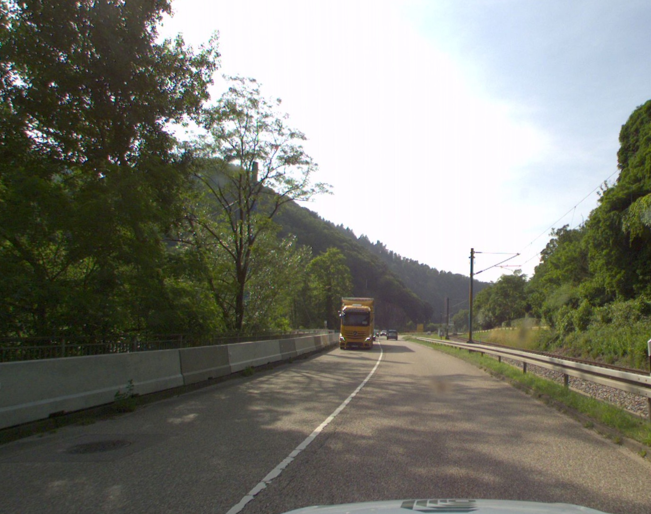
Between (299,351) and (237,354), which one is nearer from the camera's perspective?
(237,354)

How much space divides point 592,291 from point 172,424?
34.1 metres

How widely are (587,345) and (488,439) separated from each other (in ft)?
71.9

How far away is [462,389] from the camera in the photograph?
1093 cm

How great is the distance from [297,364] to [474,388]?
11.2m

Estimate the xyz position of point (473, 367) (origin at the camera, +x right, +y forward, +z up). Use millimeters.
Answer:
(6043, 17525, -4388)

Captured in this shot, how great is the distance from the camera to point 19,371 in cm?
792

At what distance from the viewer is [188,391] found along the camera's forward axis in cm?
1230

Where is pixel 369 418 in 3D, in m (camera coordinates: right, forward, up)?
(0.78, 7.79, -2.78)

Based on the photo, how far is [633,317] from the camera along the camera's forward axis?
19.3m

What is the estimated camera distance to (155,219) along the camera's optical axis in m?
14.0

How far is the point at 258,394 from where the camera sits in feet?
37.7

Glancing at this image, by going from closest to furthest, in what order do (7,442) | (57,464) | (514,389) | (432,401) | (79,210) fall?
(57,464), (7,442), (432,401), (514,389), (79,210)

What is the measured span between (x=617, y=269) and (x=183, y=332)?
1196 inches

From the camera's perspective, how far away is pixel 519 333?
144 ft

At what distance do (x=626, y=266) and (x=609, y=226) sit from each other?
3042mm

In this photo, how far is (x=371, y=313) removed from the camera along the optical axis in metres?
37.7

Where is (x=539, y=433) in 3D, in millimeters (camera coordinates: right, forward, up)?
(3038, 5816, -2465)

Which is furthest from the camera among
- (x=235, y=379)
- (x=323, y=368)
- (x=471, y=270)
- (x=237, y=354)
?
(x=471, y=270)

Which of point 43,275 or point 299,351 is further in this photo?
point 299,351

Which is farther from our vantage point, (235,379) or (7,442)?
(235,379)

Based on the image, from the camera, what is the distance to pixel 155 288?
1478 centimetres

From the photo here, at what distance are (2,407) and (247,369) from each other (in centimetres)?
932
